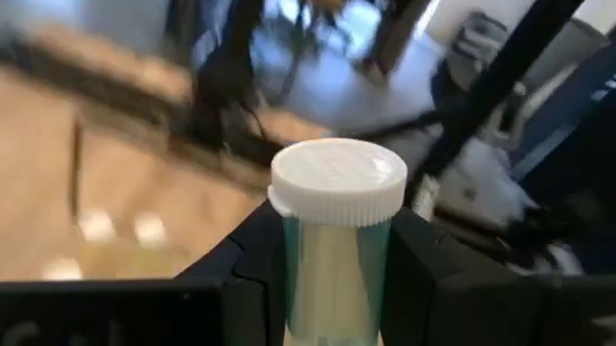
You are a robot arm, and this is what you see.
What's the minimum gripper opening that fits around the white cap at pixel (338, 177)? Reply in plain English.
To grasp the white cap at pixel (338, 177), the gripper must open about 2.6 centimeters.

